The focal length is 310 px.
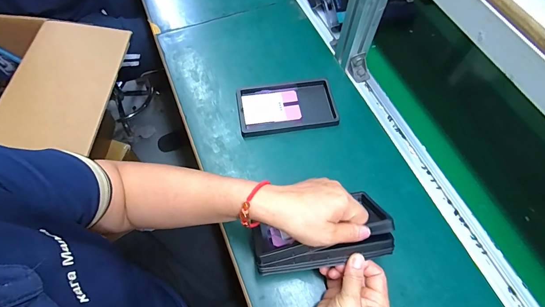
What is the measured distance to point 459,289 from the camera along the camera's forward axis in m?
0.396

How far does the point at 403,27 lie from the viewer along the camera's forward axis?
0.620 metres

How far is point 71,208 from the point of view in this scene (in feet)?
0.918

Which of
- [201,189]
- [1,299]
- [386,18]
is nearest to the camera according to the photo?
[1,299]

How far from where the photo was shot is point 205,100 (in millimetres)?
530

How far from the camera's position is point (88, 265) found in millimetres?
252

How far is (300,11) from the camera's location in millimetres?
642

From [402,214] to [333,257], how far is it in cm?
15.0

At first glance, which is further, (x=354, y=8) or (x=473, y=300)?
(x=354, y=8)

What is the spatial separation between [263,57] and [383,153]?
0.918 ft

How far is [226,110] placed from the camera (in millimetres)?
521

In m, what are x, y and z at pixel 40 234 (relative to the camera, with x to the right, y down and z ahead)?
(-0.177, 0.062, 0.229)

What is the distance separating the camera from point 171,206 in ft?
1.150

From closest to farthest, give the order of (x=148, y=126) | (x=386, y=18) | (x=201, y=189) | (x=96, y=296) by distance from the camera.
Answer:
1. (x=96, y=296)
2. (x=201, y=189)
3. (x=386, y=18)
4. (x=148, y=126)

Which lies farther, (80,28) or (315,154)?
(80,28)

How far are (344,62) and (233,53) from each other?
0.207 metres

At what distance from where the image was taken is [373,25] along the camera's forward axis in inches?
19.46

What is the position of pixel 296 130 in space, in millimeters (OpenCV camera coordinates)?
(38, -37, 499)

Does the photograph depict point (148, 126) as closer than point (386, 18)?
No

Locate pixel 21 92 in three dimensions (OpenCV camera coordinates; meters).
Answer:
(-0.441, -0.106, 0.536)

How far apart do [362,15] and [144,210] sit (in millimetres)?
411

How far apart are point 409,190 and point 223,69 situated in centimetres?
37.5

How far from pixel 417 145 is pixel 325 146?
15.0 centimetres
